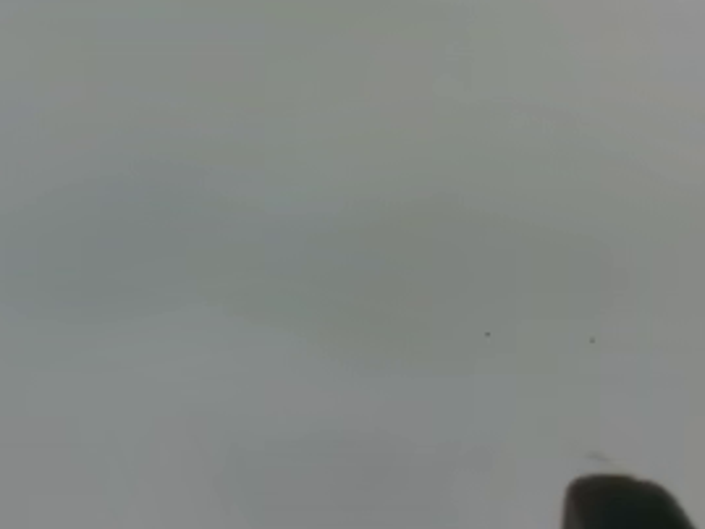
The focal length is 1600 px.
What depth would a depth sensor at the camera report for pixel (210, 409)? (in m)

0.47 metres

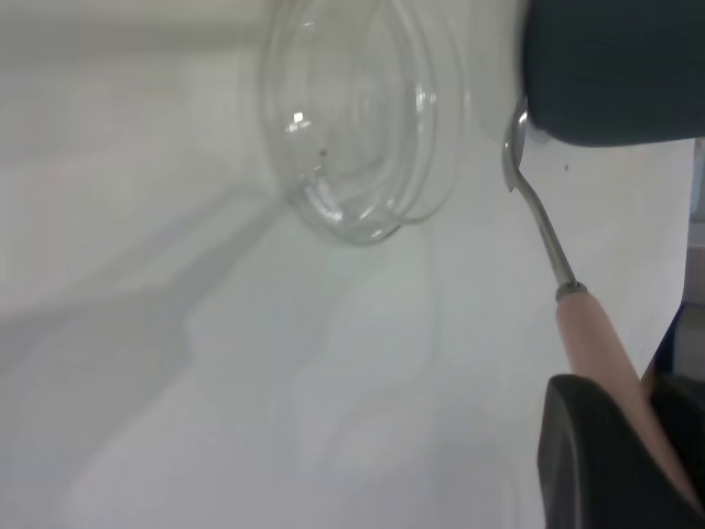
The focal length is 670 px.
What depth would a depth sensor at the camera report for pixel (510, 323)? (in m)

0.39 metres

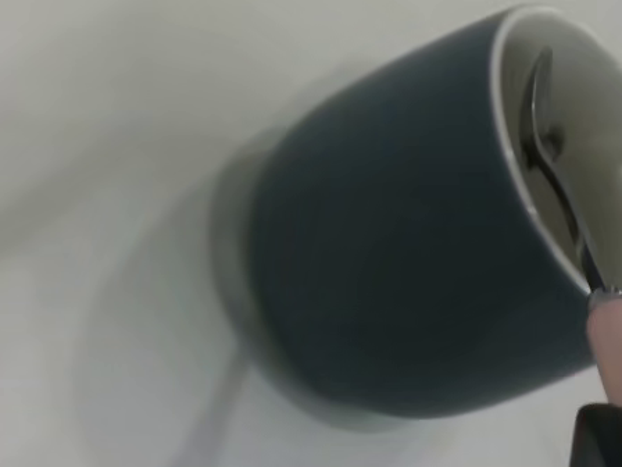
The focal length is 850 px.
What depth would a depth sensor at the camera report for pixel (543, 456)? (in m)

0.29 metres

